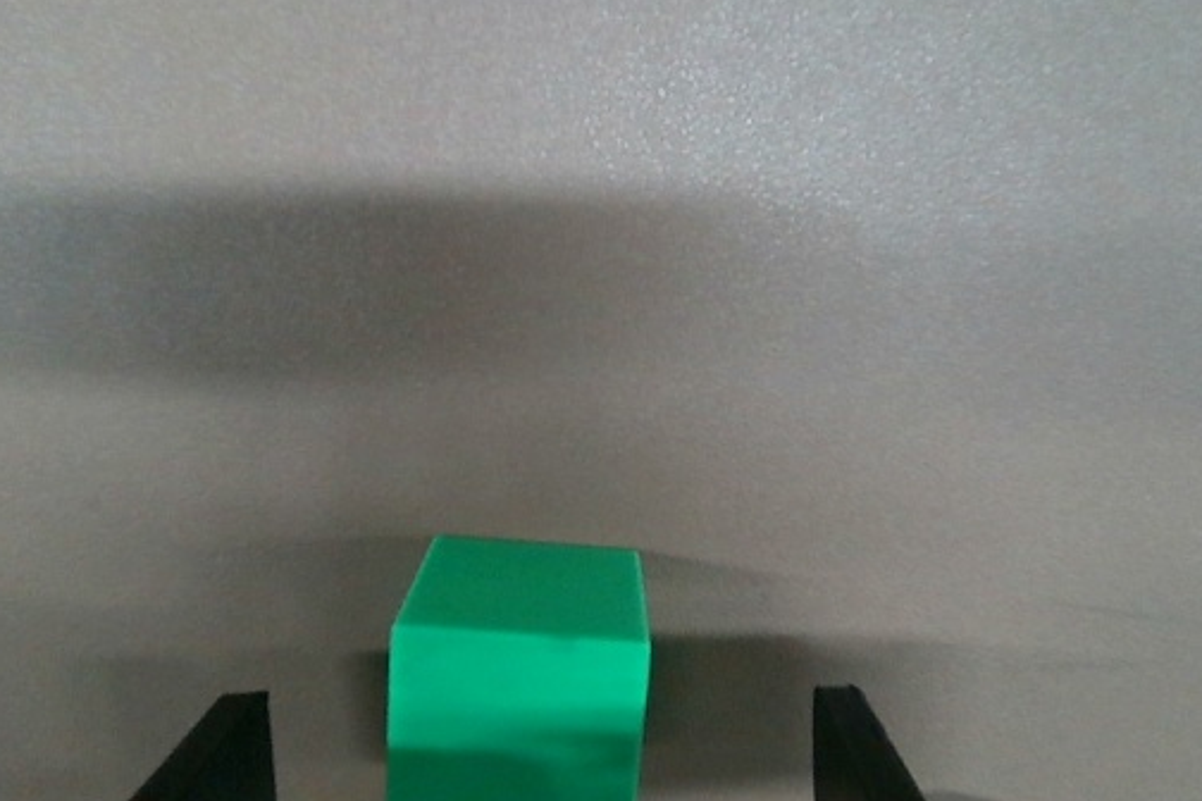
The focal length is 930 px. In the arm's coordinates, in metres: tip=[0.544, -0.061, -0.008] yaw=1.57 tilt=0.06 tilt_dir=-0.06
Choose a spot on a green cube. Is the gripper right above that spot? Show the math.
Green cube: pixel (513, 733)
Where the gripper would land: (543, 706)
Offset right in the picture ≈ -0.001 m
Offset up in the picture ≈ 0.018 m, after correcting for the viewing angle (in raw pixels, the point is below the landing spot)
Picture right, in the arm's axes = (cos(yaw), sin(yaw)) = (cos(1.57), sin(1.57)) = (0.001, 1.000)
Picture up, in the arm's axes = (-sin(yaw), cos(yaw)) = (-1.000, 0.001)
Move = offset right × picture right + offset up × picture up = -0.001 × (0.001, 1.000) + 0.018 × (-1.000, 0.001) = (-0.018, -0.001) m
Target = tip + move = (0.544, -0.061) + (-0.018, -0.001) = (0.526, -0.062) m
Length of the move = √((-0.018)² + (-0.001)²) = 0.018 m
Lined up (within 0.02 m)? 0.018 < 0.02, so yes
